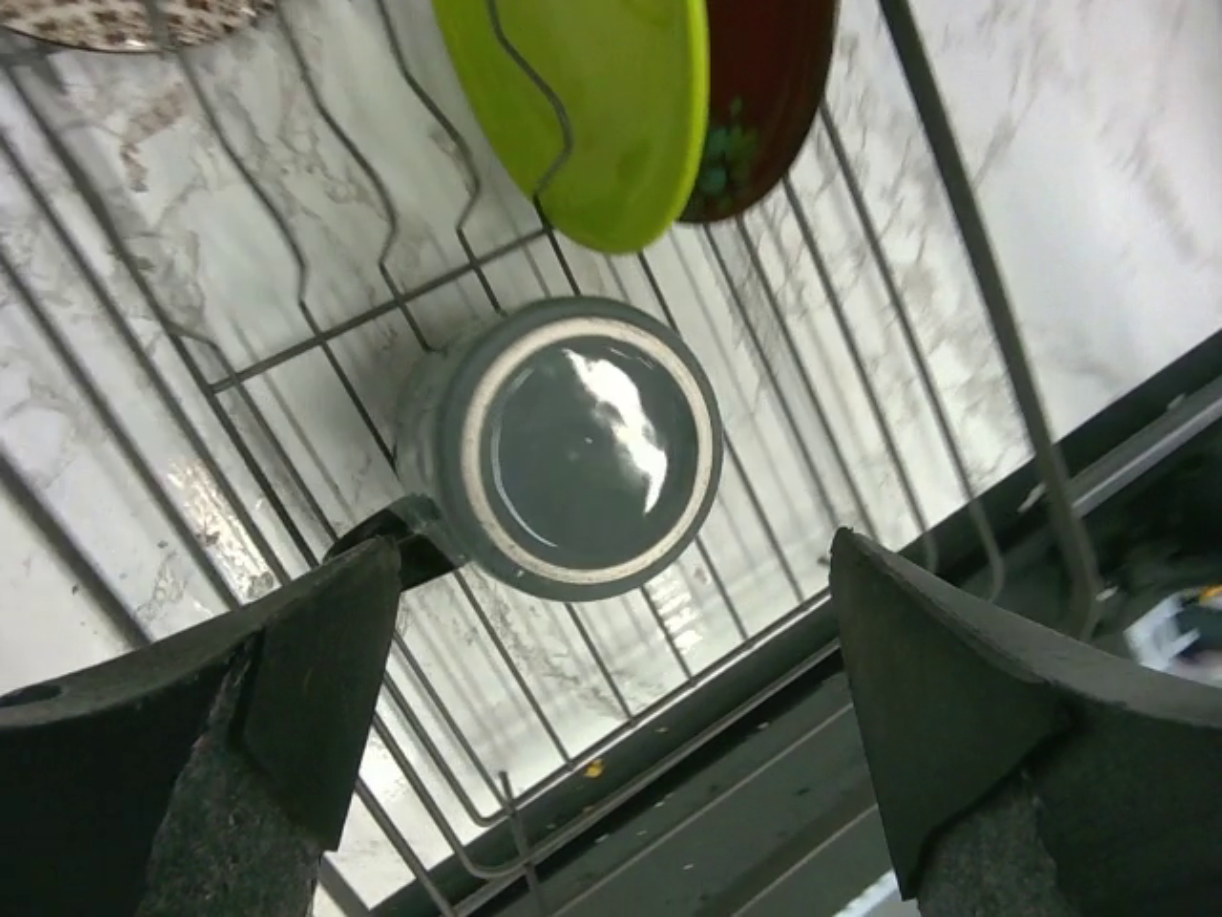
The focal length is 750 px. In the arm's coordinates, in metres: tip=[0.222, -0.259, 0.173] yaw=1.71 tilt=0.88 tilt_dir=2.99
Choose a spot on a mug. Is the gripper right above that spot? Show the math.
Mug: pixel (558, 438)
Where the gripper would land: (552, 523)
Gap right in the picture ≈ 0.001 m
Gap up in the picture ≈ 0.022 m
Picture right, in the arm's axes = (cos(yaw), sin(yaw)) = (cos(1.71), sin(1.71)) = (-0.139, 0.990)
Picture up, in the arm's axes = (-sin(yaw), cos(yaw)) = (-0.990, -0.139)
Move = gap right × picture right + gap up × picture up = 0.001 × (-0.139, 0.990) + 0.022 × (-0.990, -0.139) = (-0.022, -0.002) m
Target = tip + move = (0.222, -0.259) + (-0.022, -0.002) = (0.200, -0.261) m
Distance to move = √((-0.022)² + (-0.002)²) = 0.022 m
Lined up (within 0.02 m)? 0.022 ≥ 0.02, so no
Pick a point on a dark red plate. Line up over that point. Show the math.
Dark red plate: pixel (770, 46)
Where the gripper would land: (552, 523)
Gap right in the picture ≈ 0.052 m
Gap up in the picture ≈ 0.122 m
Picture right, in the arm's axes = (cos(yaw), sin(yaw)) = (cos(1.71), sin(1.71)) = (-0.139, 0.990)
Picture up, in the arm's axes = (-sin(yaw), cos(yaw)) = (-0.990, -0.139)
Move = gap right × picture right + gap up × picture up = 0.052 × (-0.139, 0.990) + 0.122 × (-0.990, -0.139) = (-0.128, 0.035) m
Target = tip + move = (0.222, -0.259) + (-0.128, 0.035) = (0.094, -0.224) m
Distance to move = √((-0.128)² + 0.035²) = 0.133 m
Already lined up (within 0.02 m)? 0.133 ≥ 0.02, so no
